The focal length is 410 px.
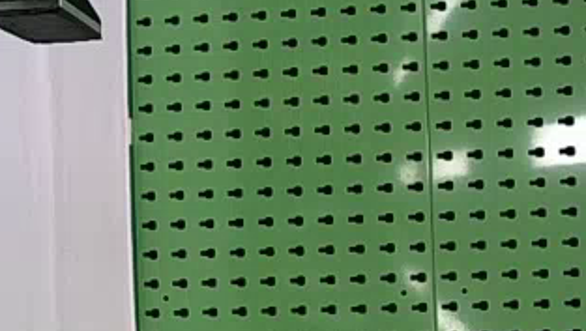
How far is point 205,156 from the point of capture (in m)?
0.71

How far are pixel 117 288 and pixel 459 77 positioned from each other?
0.67 metres

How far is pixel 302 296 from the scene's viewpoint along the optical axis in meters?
0.69

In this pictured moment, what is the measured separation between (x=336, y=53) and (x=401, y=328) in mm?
487

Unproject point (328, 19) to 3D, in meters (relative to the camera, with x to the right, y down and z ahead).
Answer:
(0.062, -0.252, 0.716)

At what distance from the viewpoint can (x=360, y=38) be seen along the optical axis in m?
0.71

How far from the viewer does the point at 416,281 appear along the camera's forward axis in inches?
26.70

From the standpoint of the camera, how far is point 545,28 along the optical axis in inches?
27.43

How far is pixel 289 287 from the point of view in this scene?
688mm

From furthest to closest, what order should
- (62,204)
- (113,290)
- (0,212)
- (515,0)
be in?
1. (515,0)
2. (113,290)
3. (62,204)
4. (0,212)

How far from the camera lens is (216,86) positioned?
2.353ft

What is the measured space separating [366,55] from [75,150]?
18.89 inches

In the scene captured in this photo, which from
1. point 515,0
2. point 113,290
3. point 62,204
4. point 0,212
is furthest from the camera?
point 515,0

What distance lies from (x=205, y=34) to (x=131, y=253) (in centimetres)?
40.1

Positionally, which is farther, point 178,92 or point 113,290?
point 178,92

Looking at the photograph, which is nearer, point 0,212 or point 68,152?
point 0,212

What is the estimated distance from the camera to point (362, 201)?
69.2 cm

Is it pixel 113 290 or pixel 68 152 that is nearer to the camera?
pixel 68 152

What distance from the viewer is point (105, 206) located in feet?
1.99

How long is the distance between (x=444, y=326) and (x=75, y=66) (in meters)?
0.70

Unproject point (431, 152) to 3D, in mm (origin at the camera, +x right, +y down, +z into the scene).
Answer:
(237, -22, 692)

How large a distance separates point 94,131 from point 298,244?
1.198ft

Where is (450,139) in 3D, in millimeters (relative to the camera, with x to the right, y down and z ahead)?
(269, -44, 692)
